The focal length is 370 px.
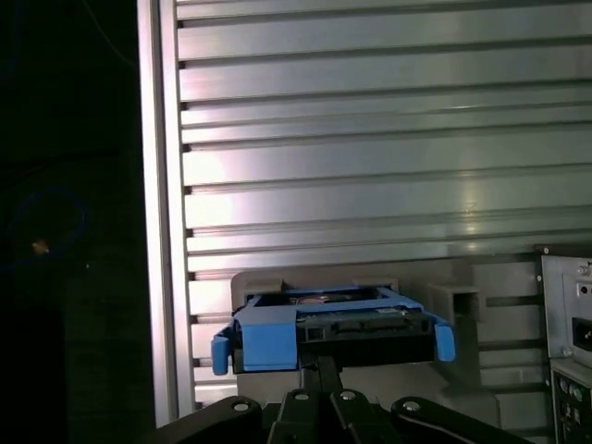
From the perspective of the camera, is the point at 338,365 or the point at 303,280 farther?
the point at 303,280

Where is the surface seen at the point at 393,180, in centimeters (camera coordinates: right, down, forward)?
(9.0, -4.2, 33.7)

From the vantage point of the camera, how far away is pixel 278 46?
0.341 meters

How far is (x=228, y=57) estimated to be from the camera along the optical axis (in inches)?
13.51

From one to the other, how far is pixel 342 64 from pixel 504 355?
12.09 inches

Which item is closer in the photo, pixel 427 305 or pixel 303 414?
pixel 303 414

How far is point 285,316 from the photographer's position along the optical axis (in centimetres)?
19.5

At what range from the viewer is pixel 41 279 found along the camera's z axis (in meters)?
1.123

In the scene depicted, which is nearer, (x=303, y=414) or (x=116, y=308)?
(x=303, y=414)

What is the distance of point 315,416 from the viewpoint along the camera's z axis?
0.096 m

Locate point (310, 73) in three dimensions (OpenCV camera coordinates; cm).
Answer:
(1.3, -14.3, 34.1)

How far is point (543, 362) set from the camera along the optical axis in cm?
32.9

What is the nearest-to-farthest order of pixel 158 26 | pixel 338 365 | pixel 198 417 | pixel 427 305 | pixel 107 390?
pixel 198 417, pixel 338 365, pixel 427 305, pixel 158 26, pixel 107 390

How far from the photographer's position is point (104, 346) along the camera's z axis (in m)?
1.106

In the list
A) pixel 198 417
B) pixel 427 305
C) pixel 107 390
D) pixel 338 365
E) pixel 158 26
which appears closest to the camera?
pixel 198 417

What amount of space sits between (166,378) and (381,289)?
212mm

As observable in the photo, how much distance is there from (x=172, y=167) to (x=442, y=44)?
0.278 meters

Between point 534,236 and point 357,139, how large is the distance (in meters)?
0.186

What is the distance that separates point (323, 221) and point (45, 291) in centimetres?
113.9

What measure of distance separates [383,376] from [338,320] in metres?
0.119

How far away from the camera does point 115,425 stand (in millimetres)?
1094

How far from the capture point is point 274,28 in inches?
13.46

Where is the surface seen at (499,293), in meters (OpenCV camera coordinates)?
(0.186, 0.062, 0.332)
